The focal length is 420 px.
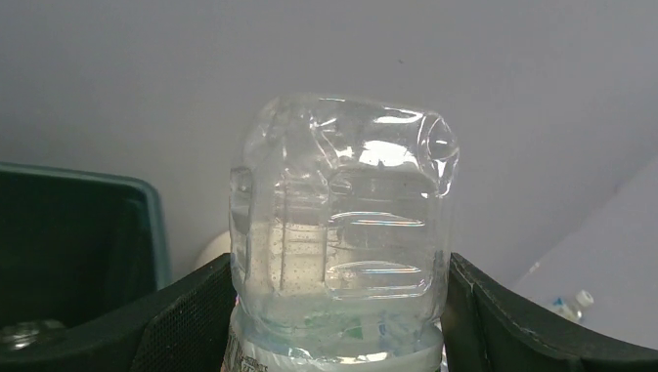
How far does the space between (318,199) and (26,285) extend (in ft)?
1.288

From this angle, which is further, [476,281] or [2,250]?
[2,250]

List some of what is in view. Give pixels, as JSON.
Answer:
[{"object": "clear green-labelled bottle", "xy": [340, 214]}]

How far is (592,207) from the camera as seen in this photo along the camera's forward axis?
82.4 centimetres

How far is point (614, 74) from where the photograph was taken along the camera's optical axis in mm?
551

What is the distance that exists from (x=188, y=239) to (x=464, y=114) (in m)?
0.379

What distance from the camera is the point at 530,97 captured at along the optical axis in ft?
1.741

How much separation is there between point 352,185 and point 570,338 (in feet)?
0.233

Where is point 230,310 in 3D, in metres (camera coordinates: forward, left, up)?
(0.129, 0.030, -0.038)

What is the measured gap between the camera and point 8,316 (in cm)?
40.9

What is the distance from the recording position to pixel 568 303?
0.839m

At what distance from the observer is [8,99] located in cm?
36.6

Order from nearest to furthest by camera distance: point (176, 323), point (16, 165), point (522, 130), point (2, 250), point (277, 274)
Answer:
point (176, 323) → point (277, 274) → point (16, 165) → point (2, 250) → point (522, 130)

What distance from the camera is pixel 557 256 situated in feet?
2.959

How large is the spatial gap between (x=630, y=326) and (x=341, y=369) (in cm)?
89.6

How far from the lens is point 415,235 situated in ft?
0.410

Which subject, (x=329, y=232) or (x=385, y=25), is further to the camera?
(x=385, y=25)

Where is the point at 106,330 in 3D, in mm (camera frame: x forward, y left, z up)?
(82, 43, -28)
